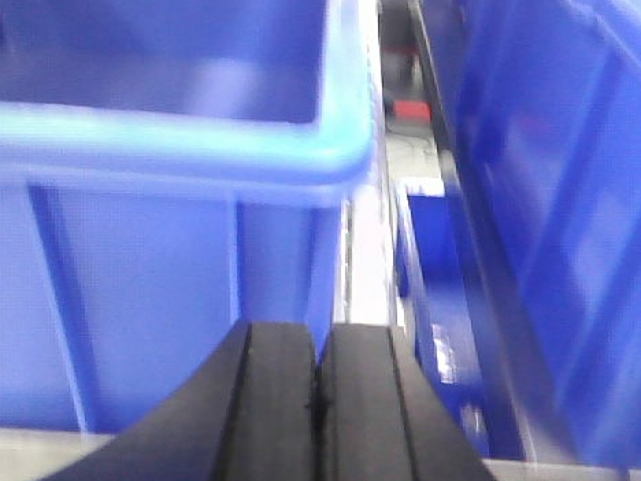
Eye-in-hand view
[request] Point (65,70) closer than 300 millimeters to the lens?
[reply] No.
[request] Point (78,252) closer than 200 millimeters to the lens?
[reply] No.
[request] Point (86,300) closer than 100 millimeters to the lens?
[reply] No.
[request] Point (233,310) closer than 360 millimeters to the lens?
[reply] Yes.
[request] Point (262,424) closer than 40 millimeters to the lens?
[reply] No.
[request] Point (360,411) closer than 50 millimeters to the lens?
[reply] No.
